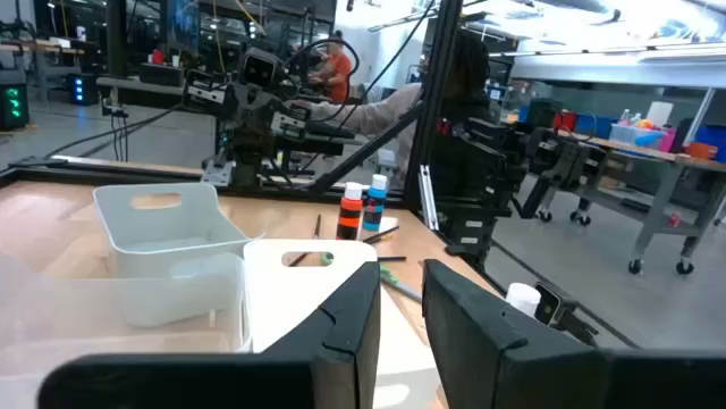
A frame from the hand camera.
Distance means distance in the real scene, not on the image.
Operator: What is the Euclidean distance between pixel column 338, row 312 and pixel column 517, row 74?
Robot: That's roughly 5.45 m.
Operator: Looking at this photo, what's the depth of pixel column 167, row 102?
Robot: Around 1.14 m.
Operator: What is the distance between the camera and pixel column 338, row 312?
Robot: It's about 0.07 m away.
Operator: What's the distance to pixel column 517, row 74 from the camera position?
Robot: It's 4.82 m away.
